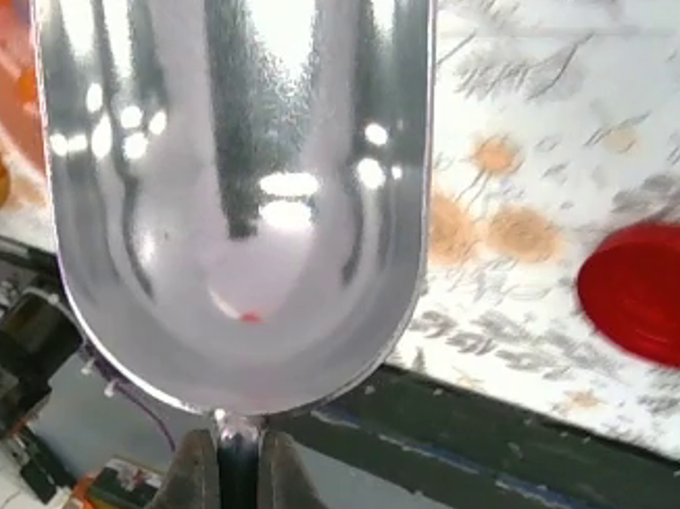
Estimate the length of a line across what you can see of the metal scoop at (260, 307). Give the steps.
Physical span ≈ 5.4 cm
Edge pixels: (76, 307), (411, 307)
Span in pixels = 411 − 76 = 335 px
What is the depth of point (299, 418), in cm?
57.2
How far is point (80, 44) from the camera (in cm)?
12.1
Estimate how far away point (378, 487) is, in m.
0.582
